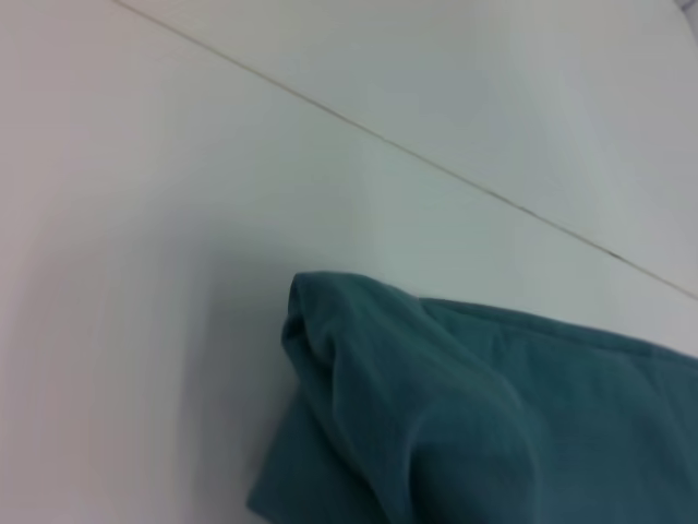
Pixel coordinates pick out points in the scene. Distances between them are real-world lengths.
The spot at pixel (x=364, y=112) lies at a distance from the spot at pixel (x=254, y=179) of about 102mm.
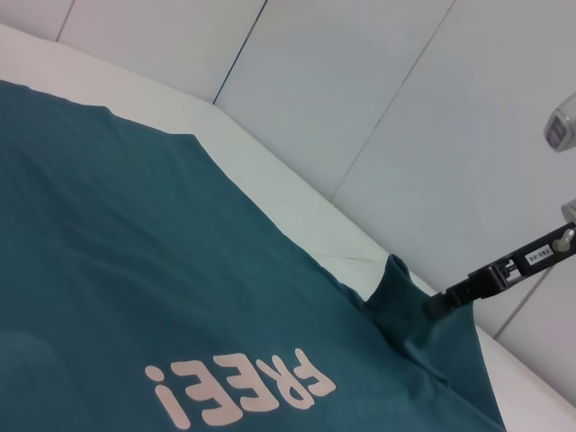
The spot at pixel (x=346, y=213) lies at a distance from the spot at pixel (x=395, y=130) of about 171mm.
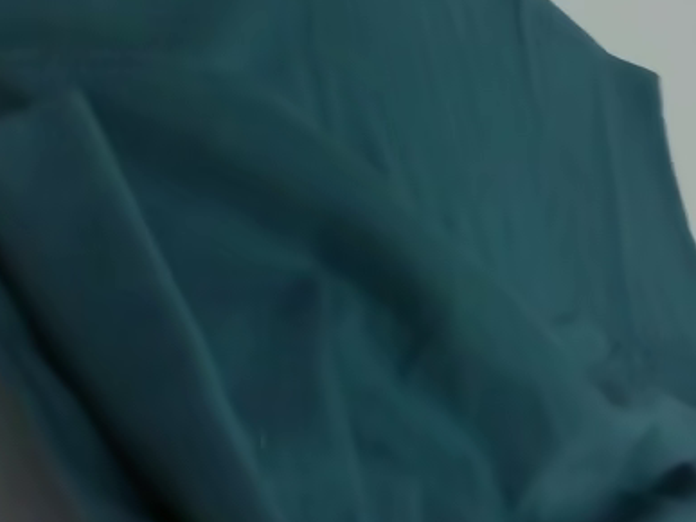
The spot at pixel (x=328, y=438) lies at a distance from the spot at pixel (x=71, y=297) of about 96mm.
